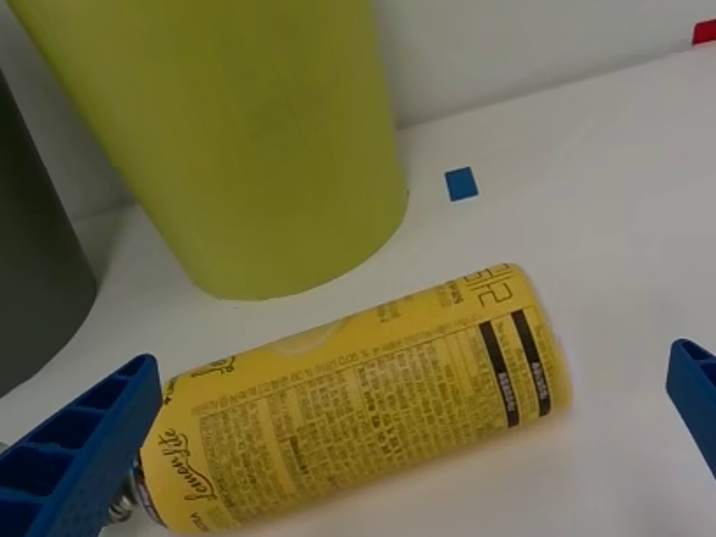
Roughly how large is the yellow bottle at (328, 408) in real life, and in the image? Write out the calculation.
Real span ≈ 16.5 cm
Opposite edges: (132, 478), (549, 330)
Span in pixels = √((549 - 132)² + (478 - 330)²) = 442 px
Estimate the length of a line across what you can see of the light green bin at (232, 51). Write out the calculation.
Real span ≈ 16.1 cm
Opposite edges: (75, 103), (377, 50)
Span in pixels = √((377 - 75)² + (103 - 50)²) = 307 px
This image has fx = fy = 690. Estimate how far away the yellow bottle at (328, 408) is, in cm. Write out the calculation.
Depth = focal length · real span / span in pixels = 690 · 16.5 / 442 = 25.8 cm
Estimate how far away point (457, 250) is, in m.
0.40
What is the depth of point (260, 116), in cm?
34.4
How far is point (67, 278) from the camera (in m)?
0.42
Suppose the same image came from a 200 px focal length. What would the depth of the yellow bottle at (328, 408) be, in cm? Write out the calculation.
Depth = focal length · real span / span in pixels = 200 · 16.5 / 442 = 7.5 cm
